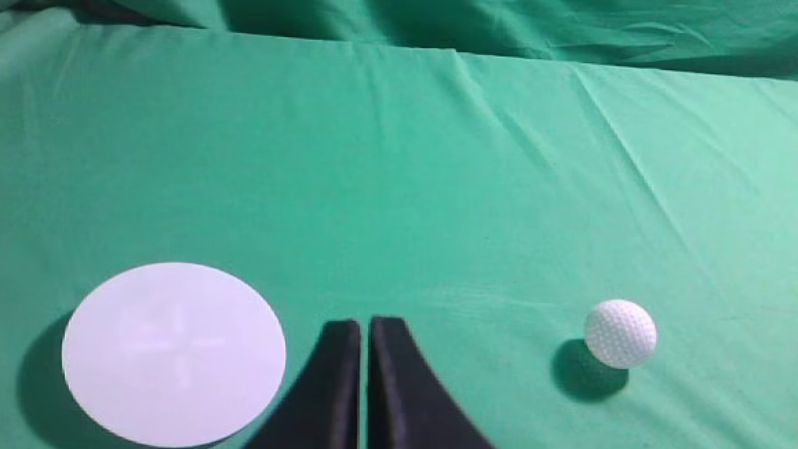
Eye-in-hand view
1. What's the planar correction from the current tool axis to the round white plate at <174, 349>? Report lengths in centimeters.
The sideways and vertical offset from the gripper's axis to the round white plate at <174, 349> is 10.3 centimeters to the left and 14.0 centimeters down.
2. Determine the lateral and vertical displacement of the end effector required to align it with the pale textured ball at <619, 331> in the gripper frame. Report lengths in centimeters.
It's 14.6 centimeters to the right and 14.2 centimeters down.
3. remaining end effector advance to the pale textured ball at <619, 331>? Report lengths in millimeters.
That'd be 235 millimeters.
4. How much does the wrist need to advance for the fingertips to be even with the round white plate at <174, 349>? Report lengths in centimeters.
I'd say 21.3 centimeters.
